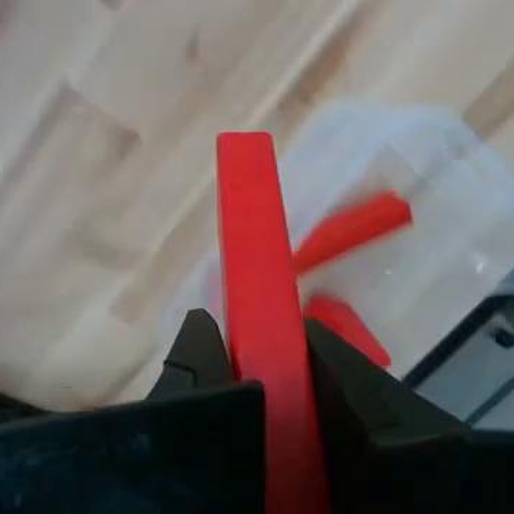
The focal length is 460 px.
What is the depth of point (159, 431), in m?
0.05
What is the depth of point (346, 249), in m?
0.27
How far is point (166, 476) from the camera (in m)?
0.05
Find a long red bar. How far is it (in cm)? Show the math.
Location: (264, 326)
Edges: (228, 329), (301, 318)
Size in the image = sqrt((301 - 228)^2 + (329 - 318)^2) = 74 px
True size: about 1.5 cm
Depth = focal length * true size / size in the image = 460 * 1.5 / 74 = 9.3 cm
